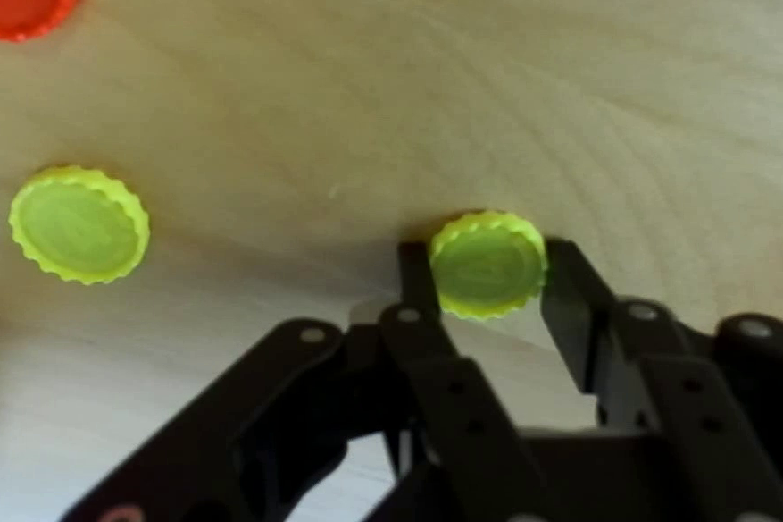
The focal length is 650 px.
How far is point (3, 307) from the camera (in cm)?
18.0
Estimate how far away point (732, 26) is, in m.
0.139
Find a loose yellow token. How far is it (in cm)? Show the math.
Pixel: (79, 226)
Endpoints: (9, 211), (149, 238)
Size in pixels = sqrt((149 - 9)^2 + (238 - 211)^2) = 143 px
Actual size: about 3.3 cm
Distance = focal length * actual size / size in pixels = 650 * 3.3 / 143 = 15.0 cm
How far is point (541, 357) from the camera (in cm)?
19.3
